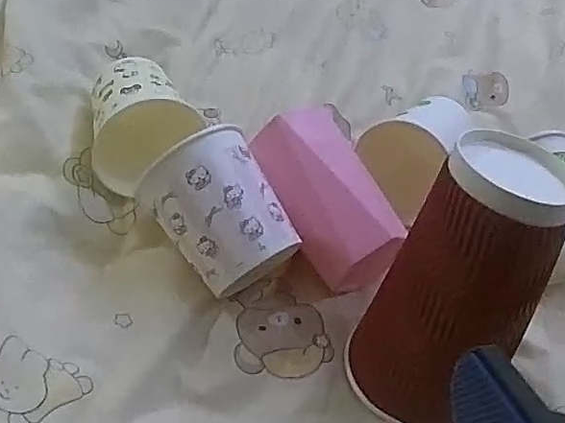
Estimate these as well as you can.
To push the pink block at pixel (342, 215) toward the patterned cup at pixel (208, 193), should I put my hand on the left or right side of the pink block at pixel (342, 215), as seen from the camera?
Right.

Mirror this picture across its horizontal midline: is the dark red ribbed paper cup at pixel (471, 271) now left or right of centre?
Right.

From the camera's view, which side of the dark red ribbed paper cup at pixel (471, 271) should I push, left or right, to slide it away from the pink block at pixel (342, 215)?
Left.

